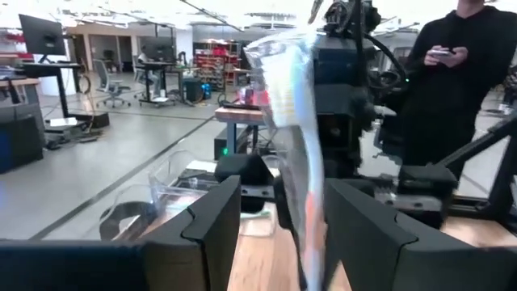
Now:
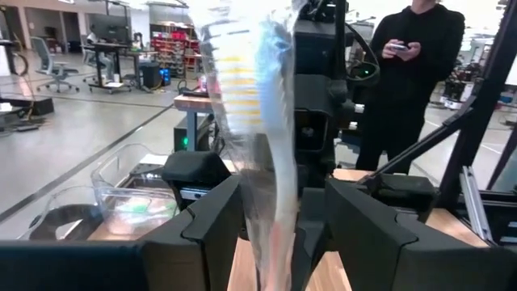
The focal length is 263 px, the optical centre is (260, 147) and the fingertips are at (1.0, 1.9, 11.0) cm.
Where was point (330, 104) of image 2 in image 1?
[353, 108]
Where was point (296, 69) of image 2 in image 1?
[316, 81]
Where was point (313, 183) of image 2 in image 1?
[341, 176]
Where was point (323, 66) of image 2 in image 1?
[348, 77]
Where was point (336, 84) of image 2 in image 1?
[357, 91]
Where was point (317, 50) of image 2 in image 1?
[343, 65]
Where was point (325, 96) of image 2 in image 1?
[348, 101]
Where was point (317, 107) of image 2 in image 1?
[342, 111]
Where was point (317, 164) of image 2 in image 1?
[344, 159]
